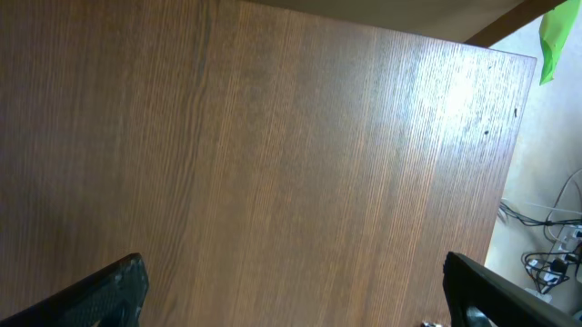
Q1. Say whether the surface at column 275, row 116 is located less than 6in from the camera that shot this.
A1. No.

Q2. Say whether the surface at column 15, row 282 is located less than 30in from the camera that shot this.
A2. Yes.

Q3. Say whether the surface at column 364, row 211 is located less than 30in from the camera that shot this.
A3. Yes.

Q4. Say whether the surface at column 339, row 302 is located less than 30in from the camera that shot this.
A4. Yes.

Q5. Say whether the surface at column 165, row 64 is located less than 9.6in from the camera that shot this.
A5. No.

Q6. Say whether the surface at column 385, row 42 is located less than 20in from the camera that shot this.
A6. Yes.

